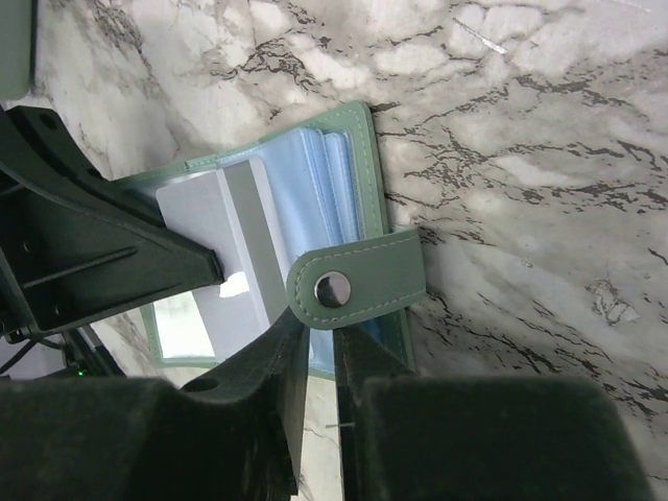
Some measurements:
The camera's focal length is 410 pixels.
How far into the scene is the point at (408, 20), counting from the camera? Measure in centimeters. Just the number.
11.7
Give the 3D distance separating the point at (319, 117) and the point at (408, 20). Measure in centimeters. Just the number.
4.2
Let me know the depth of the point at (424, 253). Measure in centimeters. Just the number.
13.1
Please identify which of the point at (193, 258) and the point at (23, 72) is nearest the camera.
point at (193, 258)
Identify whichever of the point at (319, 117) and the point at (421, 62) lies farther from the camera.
point at (319, 117)
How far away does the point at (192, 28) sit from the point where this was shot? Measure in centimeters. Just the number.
18.8
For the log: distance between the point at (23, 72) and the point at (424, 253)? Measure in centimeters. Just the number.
41.6
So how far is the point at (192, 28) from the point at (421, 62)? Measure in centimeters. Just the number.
12.6
